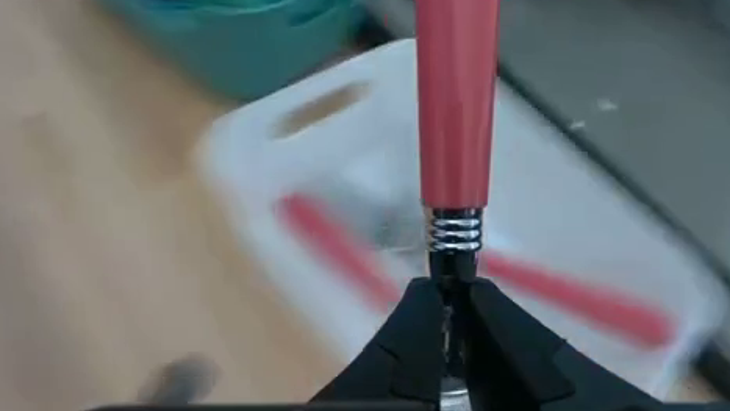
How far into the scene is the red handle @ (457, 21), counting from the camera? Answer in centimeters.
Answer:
8.7 cm
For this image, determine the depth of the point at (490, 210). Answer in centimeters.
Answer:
29.6 cm
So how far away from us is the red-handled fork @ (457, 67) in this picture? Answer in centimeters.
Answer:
8.9 cm
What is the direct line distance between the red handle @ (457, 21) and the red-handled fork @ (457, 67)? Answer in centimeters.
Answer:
0.8 cm
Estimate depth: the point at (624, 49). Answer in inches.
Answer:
71.6 in
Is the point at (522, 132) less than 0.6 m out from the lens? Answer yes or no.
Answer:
yes
